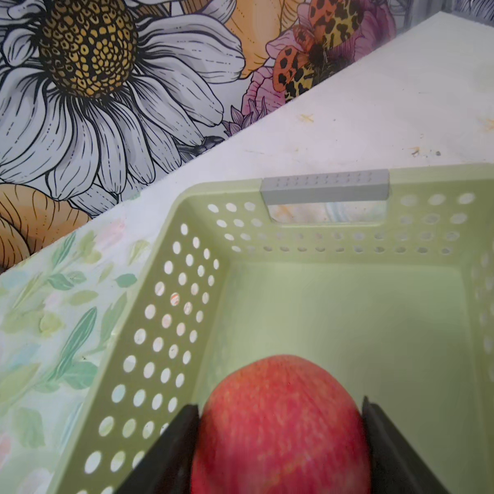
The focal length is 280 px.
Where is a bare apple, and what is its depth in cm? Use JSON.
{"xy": [280, 427], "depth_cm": 7.3}
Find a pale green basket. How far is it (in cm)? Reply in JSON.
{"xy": [167, 325], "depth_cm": 19.1}
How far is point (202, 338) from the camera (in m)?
0.221
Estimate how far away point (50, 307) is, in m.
0.297
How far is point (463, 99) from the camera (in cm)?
29.3
